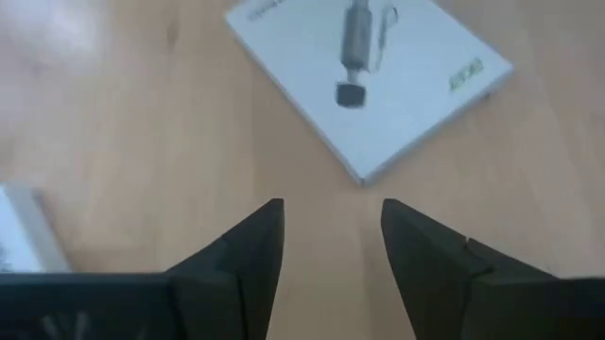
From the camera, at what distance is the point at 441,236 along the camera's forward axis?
0.078 metres

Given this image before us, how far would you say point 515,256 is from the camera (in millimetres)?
123

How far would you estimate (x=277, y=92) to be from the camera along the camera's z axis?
0.161 metres

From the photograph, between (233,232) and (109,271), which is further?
(109,271)

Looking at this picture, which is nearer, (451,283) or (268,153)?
(451,283)

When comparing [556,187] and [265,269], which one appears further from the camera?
[556,187]

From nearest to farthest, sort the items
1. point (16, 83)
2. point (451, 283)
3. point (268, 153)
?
1. point (451, 283)
2. point (268, 153)
3. point (16, 83)

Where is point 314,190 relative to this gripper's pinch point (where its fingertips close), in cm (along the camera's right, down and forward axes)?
(-0.4, -0.9, 3.3)

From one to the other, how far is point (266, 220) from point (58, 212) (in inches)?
5.15

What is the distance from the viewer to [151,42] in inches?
7.22

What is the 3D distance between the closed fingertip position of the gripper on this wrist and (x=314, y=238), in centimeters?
2.9

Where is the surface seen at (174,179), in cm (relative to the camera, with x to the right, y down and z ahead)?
(-6.3, 0.5, 15.2)

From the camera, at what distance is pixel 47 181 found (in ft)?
0.529

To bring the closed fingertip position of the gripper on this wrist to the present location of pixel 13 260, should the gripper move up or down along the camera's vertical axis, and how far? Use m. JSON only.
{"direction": "down", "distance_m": 0.021}

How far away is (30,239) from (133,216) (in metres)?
0.042

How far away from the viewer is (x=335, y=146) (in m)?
0.139

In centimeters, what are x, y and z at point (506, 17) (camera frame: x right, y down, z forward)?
(10.8, -8.0, 15.9)

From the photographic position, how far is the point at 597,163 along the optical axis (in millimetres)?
131

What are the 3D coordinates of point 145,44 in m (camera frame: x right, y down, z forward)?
(-0.094, -0.075, 0.184)

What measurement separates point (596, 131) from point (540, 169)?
1.24 inches

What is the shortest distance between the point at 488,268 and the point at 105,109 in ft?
0.633

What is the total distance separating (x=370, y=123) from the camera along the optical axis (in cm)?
14.0

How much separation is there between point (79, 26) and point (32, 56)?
0.113ft

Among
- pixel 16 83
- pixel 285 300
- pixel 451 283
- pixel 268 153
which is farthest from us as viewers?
pixel 16 83

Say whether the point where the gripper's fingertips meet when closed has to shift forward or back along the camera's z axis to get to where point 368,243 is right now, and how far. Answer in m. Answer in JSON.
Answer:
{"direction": "forward", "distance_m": 0.023}

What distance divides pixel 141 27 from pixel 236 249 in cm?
18.0

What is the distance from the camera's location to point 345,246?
133 millimetres
